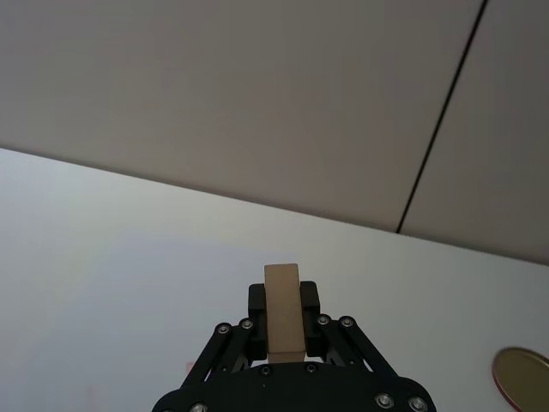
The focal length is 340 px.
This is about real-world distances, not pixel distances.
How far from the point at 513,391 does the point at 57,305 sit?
450mm

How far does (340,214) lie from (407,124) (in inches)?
5.76

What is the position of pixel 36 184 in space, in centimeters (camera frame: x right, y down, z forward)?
(-32.1, -2.8, 44.7)

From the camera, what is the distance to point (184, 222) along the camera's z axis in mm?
423

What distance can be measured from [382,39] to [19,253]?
0.46 m

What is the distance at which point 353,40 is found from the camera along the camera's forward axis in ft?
1.16

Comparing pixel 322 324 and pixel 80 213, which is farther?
pixel 80 213

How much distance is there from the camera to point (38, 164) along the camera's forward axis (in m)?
0.48

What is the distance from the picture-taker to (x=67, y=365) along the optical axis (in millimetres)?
300

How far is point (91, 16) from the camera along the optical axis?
15.89 inches

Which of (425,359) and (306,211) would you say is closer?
(425,359)

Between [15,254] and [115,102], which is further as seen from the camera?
[115,102]

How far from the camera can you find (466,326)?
36.3cm

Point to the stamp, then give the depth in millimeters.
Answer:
(282,309), 153 millimeters

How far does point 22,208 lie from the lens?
0.42 metres

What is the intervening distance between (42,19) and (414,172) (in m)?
0.50

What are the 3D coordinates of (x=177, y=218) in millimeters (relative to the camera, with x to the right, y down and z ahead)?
(-125, 16, 426)

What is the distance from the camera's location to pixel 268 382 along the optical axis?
10.7cm
